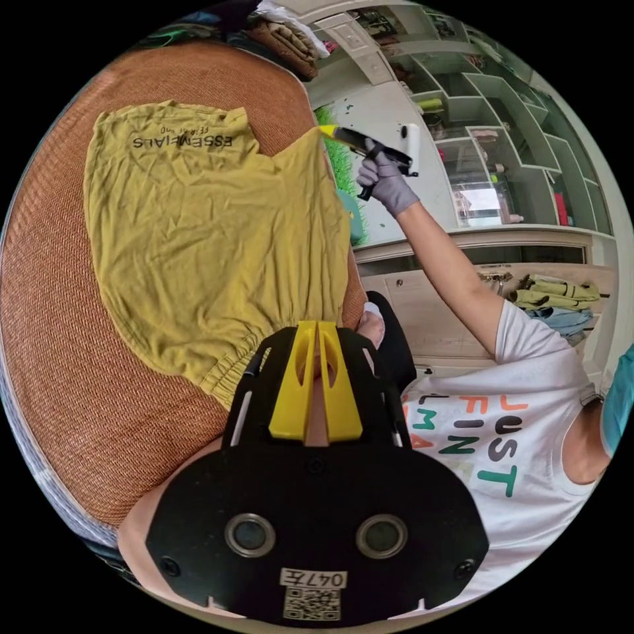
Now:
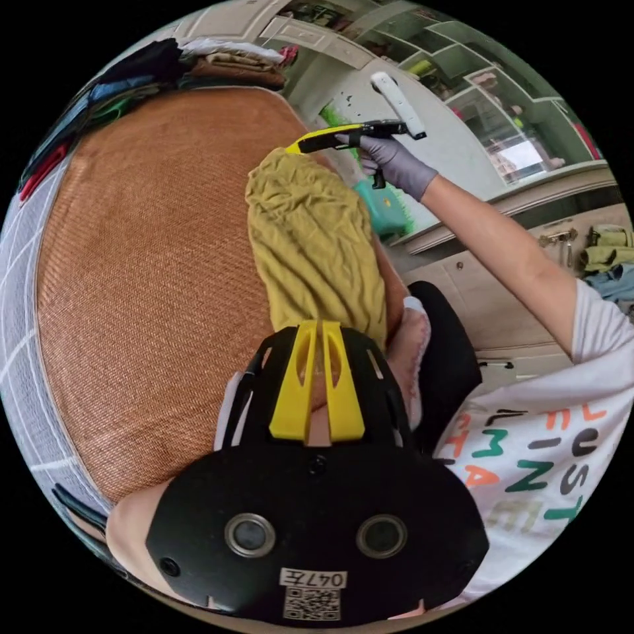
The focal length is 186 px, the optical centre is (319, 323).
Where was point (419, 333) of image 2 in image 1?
[377, 333]
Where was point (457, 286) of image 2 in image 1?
[392, 300]
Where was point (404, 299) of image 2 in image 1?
[365, 303]
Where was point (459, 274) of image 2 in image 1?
[397, 290]
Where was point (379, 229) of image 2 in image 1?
hidden
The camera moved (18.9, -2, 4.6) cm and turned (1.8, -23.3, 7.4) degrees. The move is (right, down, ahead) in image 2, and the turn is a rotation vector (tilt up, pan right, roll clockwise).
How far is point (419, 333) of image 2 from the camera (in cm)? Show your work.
In image 1: (377, 333)
Lens distortion: too large to triangulate
Estimated depth ≈ 50.6 cm
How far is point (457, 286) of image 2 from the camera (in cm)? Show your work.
In image 1: (392, 300)
Lens distortion: too large to triangulate
Estimated depth ≈ 137.1 cm
